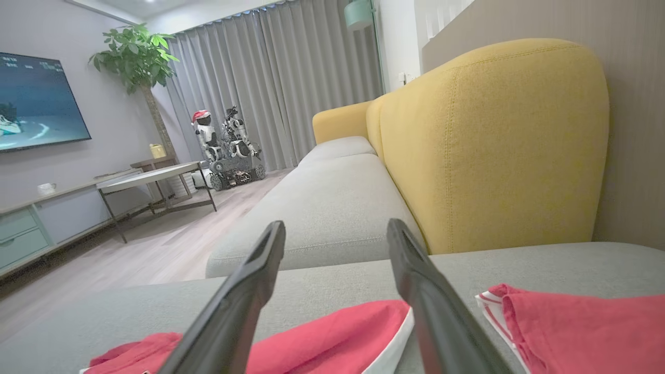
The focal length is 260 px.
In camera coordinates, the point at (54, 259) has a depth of 196 centimeters.
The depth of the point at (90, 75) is 247 centimeters.
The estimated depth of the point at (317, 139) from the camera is 293 centimeters.
